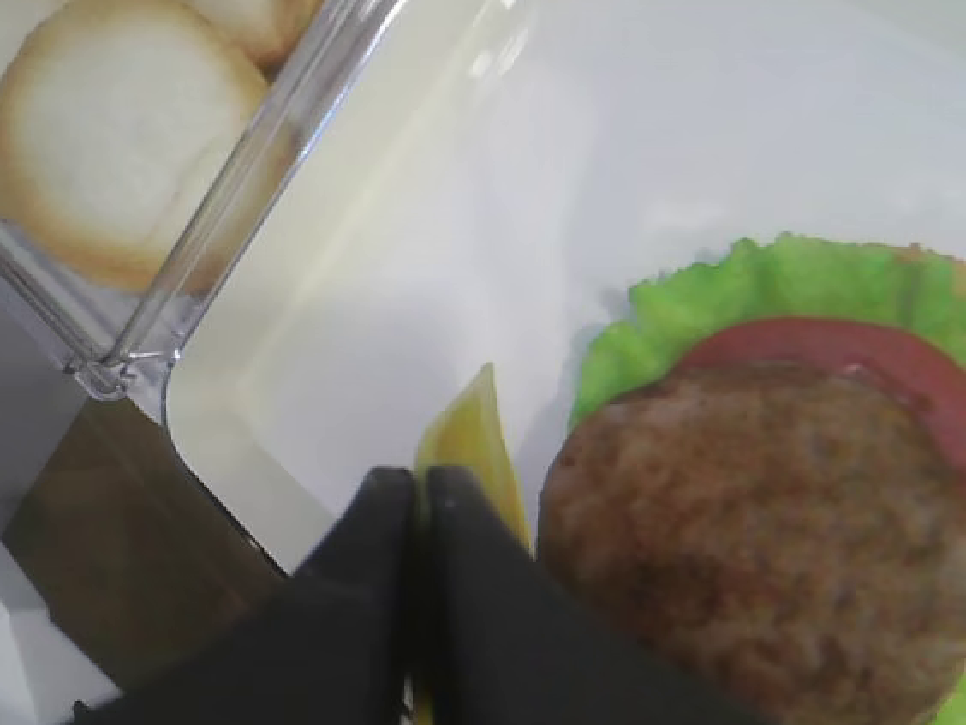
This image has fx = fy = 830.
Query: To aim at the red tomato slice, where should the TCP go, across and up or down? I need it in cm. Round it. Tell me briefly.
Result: 10 cm right and 0 cm up, then it's aligned.
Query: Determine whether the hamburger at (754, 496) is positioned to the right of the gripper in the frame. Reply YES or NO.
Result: YES
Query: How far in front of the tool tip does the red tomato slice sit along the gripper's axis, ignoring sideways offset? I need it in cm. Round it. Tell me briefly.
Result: Roughly 6 cm.
